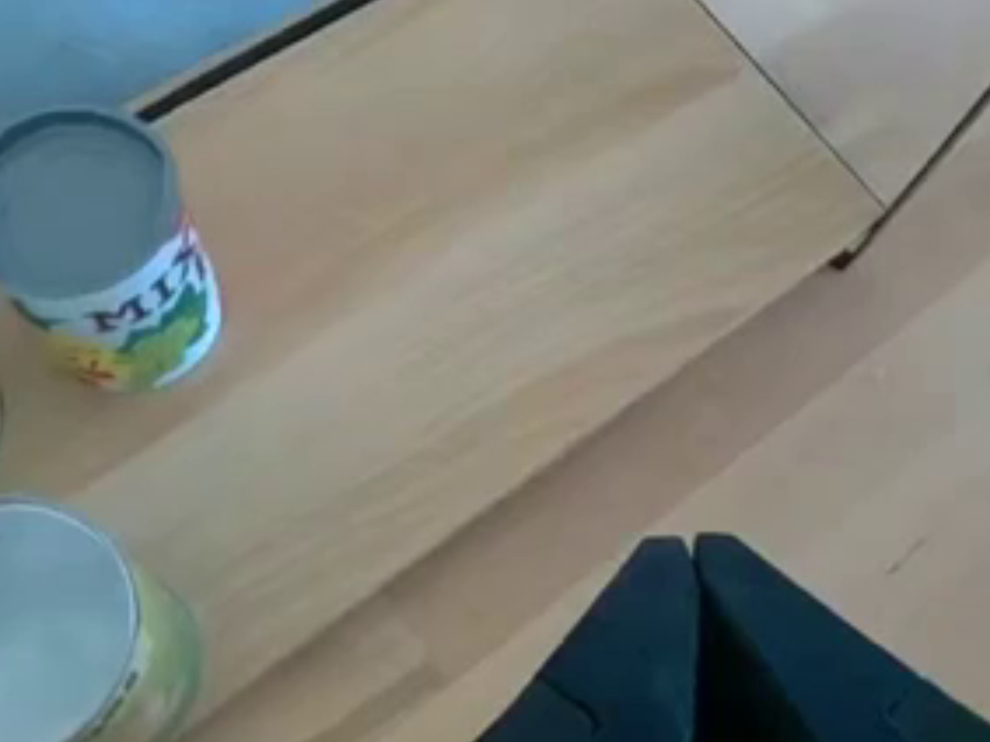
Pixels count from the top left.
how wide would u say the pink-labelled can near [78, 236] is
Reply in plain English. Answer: I'd put it at 0.058m.
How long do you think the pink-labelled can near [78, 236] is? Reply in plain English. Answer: Around 0.095m long.
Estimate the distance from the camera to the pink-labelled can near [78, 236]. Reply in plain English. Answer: Depth: 0.329m.
